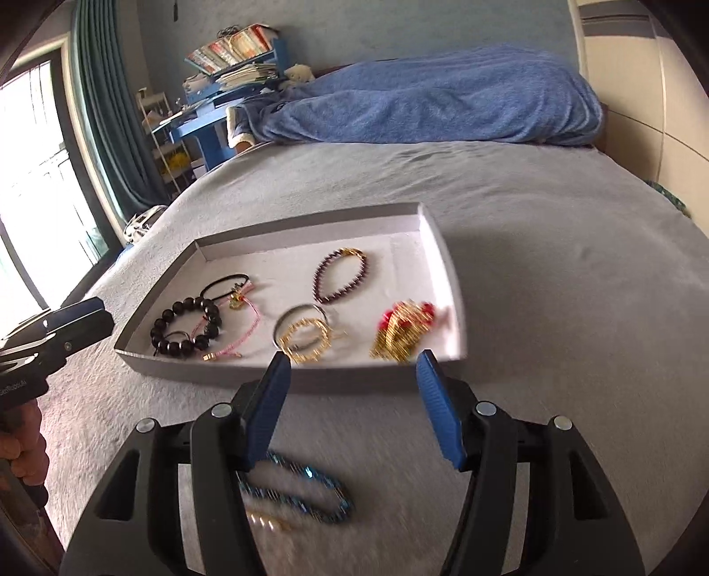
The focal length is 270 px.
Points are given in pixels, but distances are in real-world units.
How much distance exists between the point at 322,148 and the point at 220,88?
80.2cm

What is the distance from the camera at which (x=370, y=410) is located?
15.4 cm

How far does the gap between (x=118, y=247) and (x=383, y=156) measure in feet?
6.779

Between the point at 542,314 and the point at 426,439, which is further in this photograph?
the point at 542,314

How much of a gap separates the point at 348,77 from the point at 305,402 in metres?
1.227

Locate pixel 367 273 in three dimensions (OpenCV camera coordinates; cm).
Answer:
(1.4, -1.6, 25.0)

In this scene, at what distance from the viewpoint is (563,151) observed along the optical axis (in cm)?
54.0

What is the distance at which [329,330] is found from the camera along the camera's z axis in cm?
20.4

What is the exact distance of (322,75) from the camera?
4.075ft

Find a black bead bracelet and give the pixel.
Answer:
(186, 325)

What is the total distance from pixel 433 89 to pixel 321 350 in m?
0.929

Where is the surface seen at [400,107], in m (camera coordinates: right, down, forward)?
(0.157, -0.592, 0.725)

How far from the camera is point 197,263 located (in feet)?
1.041

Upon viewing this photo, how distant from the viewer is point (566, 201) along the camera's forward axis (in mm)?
315

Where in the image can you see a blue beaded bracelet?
(301, 491)

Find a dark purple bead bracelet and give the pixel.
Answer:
(340,274)

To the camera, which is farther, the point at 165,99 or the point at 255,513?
the point at 165,99

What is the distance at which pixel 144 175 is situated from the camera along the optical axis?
1456mm

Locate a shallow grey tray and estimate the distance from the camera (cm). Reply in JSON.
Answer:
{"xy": [443, 248], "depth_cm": 20.3}

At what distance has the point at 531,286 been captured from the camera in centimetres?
20.3

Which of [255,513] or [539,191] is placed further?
[539,191]

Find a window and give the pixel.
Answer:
[31, 177]
